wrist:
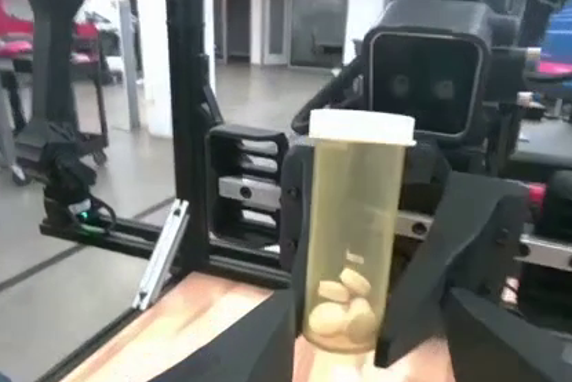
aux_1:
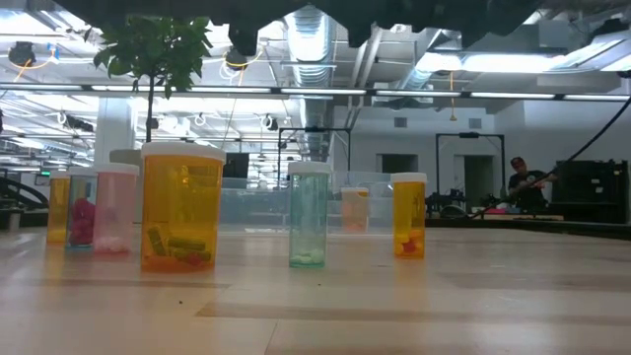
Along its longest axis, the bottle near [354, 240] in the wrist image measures sixty-three millimetres.
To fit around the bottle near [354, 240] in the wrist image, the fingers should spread twenty-two millimetres.
